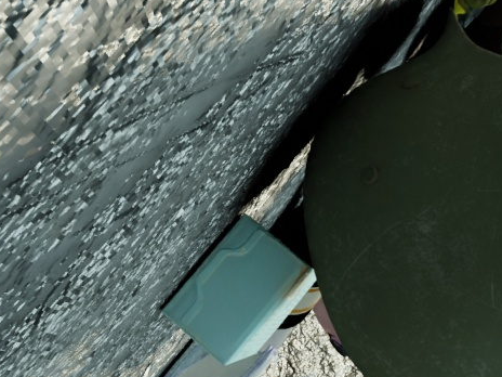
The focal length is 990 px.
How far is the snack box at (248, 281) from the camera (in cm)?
64.2
